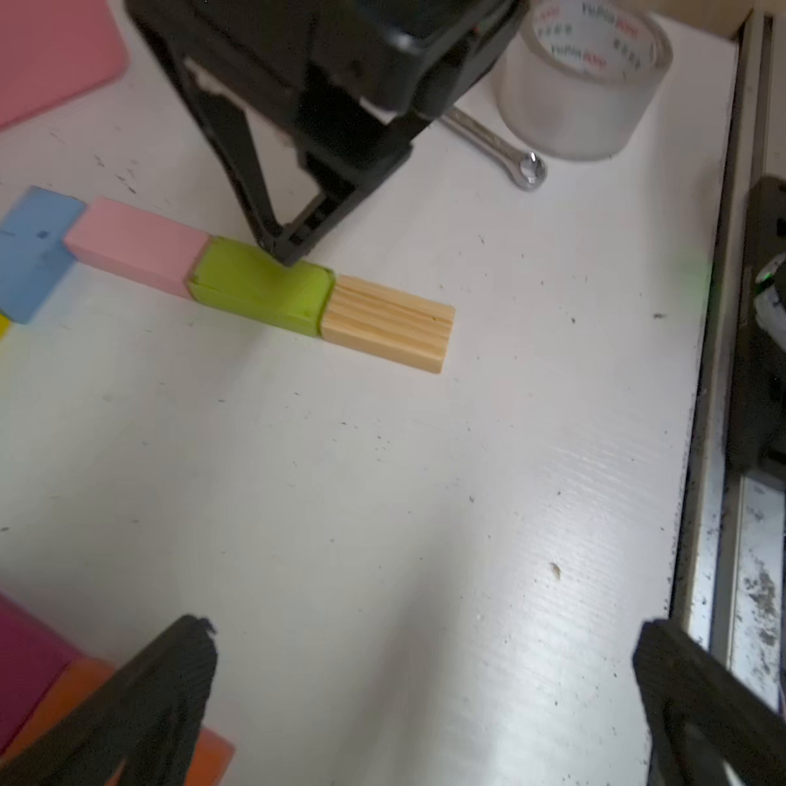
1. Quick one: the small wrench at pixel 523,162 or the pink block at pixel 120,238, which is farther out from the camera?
The small wrench
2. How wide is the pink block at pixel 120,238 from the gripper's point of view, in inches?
Roughly 1.3 inches
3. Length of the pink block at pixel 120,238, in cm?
Roughly 5.8 centimeters
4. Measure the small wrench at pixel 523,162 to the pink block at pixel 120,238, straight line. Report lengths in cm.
Roughly 21.9 centimeters
